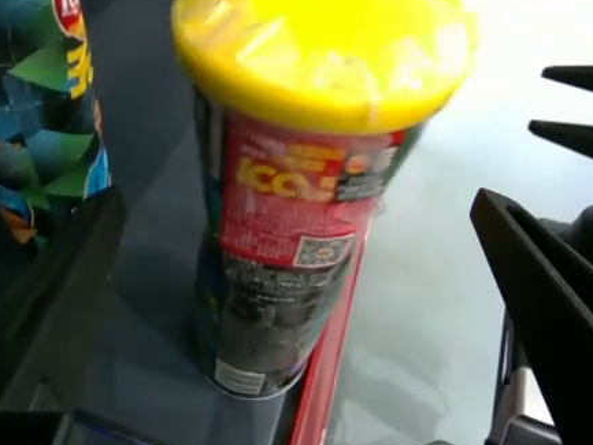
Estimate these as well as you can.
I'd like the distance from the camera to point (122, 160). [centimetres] 33.7
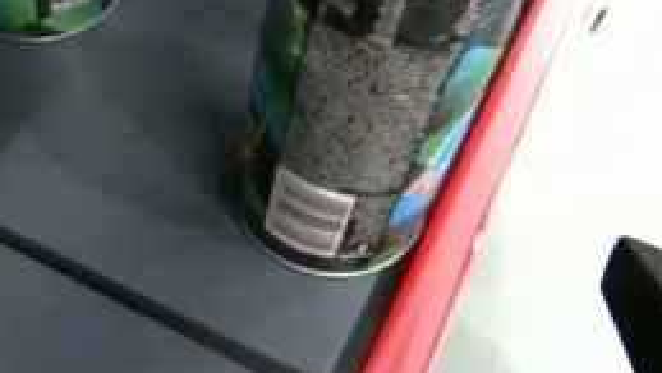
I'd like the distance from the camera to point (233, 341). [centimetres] 26.0
